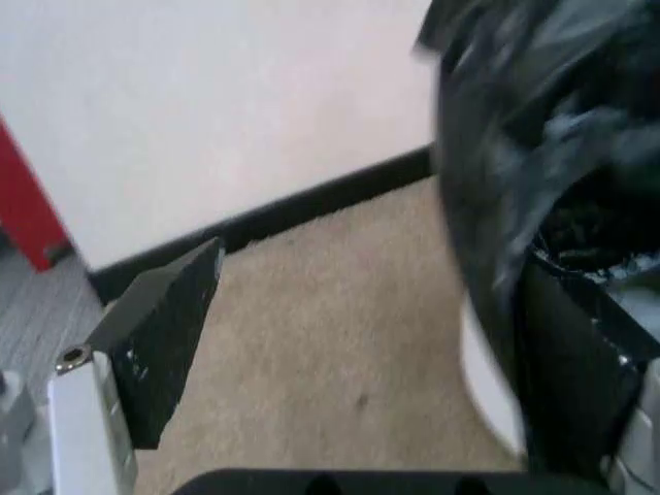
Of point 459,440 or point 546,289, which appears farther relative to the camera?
point 459,440

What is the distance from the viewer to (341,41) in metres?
0.508

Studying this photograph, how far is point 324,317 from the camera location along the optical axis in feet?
1.611

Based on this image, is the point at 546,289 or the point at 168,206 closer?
the point at 546,289

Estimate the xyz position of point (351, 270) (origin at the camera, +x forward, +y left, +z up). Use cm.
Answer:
(54.3, -3.6, -2.5)

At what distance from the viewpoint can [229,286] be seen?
55.7 cm

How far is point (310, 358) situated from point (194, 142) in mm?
305

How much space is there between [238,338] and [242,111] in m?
0.259

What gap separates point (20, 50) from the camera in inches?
15.98

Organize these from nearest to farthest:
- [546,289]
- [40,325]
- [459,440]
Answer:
[546,289] < [459,440] < [40,325]

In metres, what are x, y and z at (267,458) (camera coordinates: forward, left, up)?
(0.370, 0.068, -0.174)

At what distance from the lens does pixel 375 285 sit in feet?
1.695

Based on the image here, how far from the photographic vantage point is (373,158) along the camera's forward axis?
615 millimetres

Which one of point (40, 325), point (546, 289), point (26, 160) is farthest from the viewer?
point (40, 325)

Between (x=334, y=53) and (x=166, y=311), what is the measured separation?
491 millimetres

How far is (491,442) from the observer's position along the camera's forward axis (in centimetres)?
34.6

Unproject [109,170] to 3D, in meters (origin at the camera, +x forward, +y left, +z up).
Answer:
(0.495, 0.329, 0.090)

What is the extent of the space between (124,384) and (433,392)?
380 millimetres

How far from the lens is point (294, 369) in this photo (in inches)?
17.41

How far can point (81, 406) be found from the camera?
6.1 cm

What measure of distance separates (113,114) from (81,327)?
0.893 ft

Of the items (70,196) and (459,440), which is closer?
(459,440)
